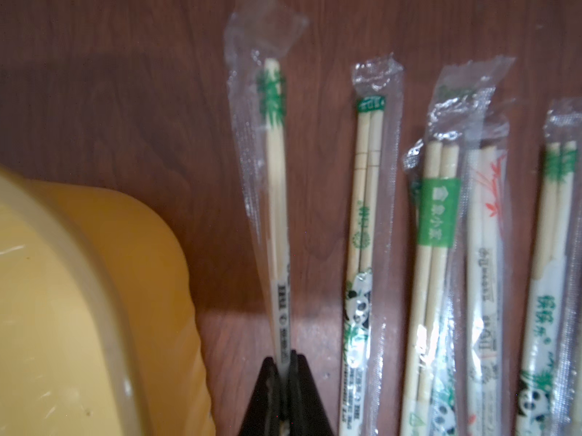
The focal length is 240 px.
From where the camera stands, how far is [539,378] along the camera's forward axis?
0.120 metres

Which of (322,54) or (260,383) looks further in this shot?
(322,54)

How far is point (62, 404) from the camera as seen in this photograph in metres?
0.133

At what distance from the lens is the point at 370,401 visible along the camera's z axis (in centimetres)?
12.4

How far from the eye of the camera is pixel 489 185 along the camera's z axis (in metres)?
0.108

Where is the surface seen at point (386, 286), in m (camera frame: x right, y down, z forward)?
(0.045, 0.031, 0.116)

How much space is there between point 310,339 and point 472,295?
0.261 ft

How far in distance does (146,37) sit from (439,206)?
0.146 metres

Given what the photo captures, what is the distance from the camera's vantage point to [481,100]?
10.4cm

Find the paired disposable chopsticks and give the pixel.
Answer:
(275, 189)

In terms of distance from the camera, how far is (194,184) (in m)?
0.115

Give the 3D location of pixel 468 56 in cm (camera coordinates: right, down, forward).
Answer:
(7.3, -6.2, 10.3)

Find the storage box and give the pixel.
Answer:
[55, 301]

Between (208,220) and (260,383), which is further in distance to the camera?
(208,220)

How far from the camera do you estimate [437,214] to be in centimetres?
10.8

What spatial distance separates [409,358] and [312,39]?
0.475 ft

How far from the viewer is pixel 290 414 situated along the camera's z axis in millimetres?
74

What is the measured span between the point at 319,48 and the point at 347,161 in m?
0.046
